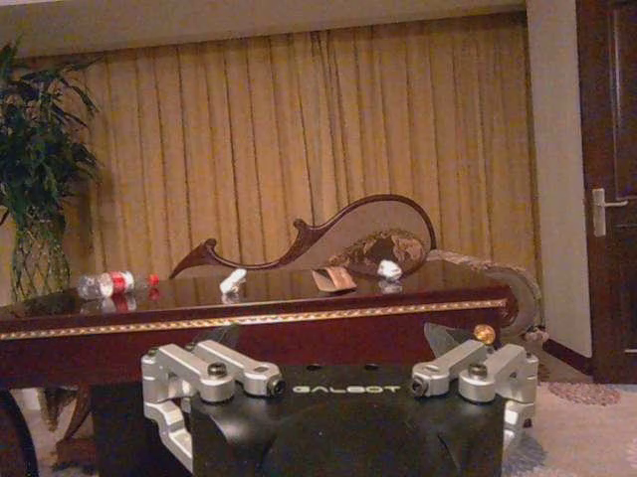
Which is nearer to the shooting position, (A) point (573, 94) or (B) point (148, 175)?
(A) point (573, 94)

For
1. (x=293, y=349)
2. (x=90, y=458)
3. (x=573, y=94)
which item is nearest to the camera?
(x=293, y=349)

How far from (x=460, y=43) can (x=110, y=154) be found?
273.8 cm

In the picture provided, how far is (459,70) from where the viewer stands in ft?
9.354

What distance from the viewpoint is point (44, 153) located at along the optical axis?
209.2 cm

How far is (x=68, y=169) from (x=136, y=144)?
59.4 cm

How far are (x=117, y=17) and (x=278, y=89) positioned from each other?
1097mm

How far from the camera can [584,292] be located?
2.075 m

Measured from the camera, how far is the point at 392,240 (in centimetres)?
210.9

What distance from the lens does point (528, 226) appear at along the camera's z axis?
9.460 feet

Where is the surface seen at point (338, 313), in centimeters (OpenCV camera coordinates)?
(4.9, 14.3, 77.2)

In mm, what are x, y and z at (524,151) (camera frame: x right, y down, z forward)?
(1549, -664, 2856)

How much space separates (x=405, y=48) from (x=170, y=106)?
70.82 inches

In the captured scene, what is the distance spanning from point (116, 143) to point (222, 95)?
88.0cm

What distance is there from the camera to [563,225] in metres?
2.214

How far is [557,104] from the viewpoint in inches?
85.75

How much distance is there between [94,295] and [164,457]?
2.023ft

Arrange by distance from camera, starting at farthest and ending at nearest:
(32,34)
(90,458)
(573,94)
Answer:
(32,34) → (573,94) → (90,458)

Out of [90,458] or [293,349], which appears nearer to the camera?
[293,349]

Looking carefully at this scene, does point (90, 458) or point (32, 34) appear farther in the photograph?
point (32, 34)

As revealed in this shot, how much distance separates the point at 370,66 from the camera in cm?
286.6

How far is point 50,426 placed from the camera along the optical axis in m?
1.597

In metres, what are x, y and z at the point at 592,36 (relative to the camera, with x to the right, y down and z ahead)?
(1.368, -1.010, 1.898)
